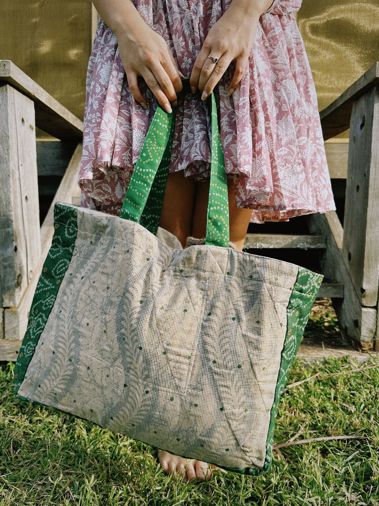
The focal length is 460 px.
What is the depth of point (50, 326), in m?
0.796
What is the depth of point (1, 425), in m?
1.064
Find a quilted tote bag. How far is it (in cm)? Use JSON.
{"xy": [166, 322], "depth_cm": 72.8}
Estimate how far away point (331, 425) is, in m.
1.077
